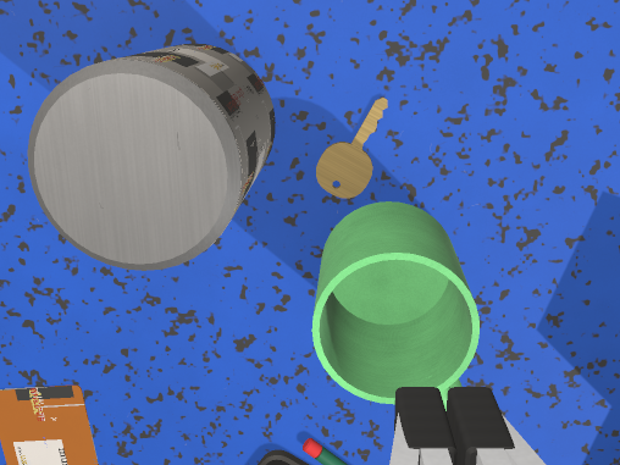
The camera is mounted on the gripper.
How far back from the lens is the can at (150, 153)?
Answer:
23.3 cm
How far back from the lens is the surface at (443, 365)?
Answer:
30.2 cm
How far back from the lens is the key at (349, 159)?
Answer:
33.8 cm
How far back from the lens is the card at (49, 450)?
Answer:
40.5 cm
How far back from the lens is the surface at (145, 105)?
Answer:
22.8 cm
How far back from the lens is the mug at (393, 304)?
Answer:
35.9 cm
